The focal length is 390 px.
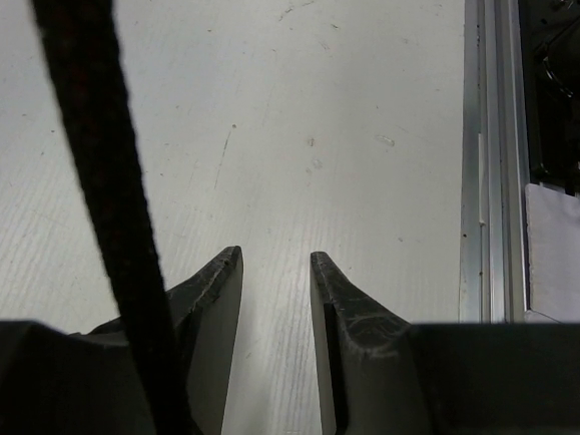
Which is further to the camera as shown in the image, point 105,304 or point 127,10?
point 127,10

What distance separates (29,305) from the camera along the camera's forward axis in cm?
18.1

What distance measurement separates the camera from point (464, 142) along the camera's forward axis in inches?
10.86

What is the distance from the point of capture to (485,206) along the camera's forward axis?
263 millimetres

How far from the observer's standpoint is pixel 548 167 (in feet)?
0.900

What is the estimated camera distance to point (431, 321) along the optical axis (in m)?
0.224

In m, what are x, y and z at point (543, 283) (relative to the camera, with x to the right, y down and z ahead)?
(0.161, 0.042, 0.248)

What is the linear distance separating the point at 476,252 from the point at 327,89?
0.469 ft

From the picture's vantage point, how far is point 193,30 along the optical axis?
25.4 cm

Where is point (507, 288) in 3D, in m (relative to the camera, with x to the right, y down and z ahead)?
(0.136, 0.044, 0.244)

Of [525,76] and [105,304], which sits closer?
[105,304]

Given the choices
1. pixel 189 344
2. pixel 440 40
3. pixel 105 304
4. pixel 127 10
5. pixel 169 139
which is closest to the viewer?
pixel 189 344

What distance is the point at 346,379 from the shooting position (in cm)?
6.9

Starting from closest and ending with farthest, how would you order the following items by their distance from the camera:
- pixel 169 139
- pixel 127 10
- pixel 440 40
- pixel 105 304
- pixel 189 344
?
pixel 189 344
pixel 105 304
pixel 169 139
pixel 127 10
pixel 440 40

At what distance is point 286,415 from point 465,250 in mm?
146

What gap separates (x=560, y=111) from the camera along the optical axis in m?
0.296

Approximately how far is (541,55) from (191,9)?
27.0cm

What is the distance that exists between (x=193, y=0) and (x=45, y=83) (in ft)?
0.362

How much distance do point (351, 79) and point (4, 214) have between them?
22.0 cm

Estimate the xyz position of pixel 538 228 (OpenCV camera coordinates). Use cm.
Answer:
(16.7, 0.7, 26.2)

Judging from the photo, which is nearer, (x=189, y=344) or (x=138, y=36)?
(x=189, y=344)

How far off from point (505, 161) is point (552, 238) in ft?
0.202

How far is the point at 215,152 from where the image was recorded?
0.751 feet
